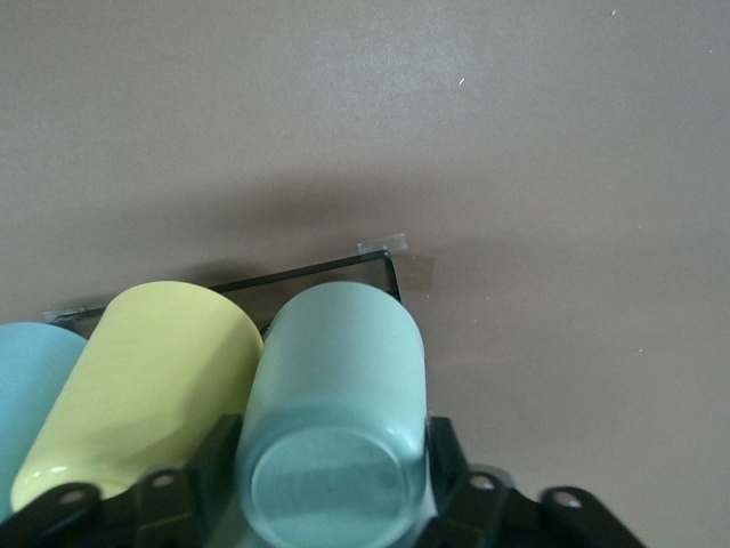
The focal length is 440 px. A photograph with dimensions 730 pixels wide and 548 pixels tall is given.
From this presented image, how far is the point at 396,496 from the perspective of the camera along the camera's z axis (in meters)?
0.13

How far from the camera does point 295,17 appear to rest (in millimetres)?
234

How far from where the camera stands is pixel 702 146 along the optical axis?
0.26 metres

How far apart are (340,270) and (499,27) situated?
0.16 metres

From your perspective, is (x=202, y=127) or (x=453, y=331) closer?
(x=202, y=127)

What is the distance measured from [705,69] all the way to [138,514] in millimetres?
334

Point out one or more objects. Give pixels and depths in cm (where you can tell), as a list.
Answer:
- black wire rack (309, 273)
- yellow cup (149, 378): 15.0 cm
- mint green cup (332, 389): 13.1 cm

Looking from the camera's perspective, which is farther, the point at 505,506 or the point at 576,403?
the point at 576,403

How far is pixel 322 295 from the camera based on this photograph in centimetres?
18.2

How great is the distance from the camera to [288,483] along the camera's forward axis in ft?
0.41

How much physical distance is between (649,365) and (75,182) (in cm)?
38.9

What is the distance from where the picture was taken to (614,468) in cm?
33.2

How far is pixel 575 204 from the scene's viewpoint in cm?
27.0

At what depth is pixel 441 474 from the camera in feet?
0.40

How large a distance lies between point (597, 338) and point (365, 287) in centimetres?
19.4

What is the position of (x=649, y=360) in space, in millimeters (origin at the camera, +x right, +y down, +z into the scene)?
(196, 59, 305)

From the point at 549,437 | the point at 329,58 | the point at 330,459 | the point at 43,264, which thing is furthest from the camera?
the point at 549,437

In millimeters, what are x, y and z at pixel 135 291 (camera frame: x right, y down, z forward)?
(-97, 7, 182)
